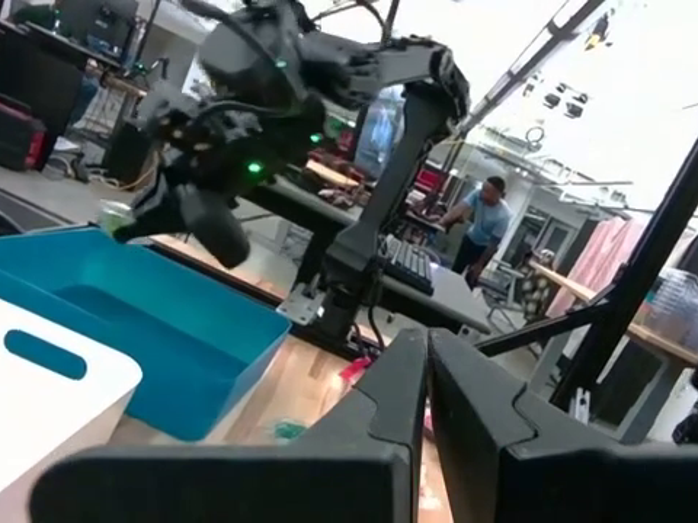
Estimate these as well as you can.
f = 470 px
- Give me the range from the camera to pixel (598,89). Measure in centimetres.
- 380.6 cm
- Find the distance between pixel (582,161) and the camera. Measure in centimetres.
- 401.8 cm
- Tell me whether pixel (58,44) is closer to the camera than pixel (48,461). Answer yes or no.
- No
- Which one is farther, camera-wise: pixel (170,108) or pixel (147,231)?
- Pixel (147,231)
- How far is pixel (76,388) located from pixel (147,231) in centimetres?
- 15.4 cm
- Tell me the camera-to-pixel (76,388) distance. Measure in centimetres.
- 32.1 cm
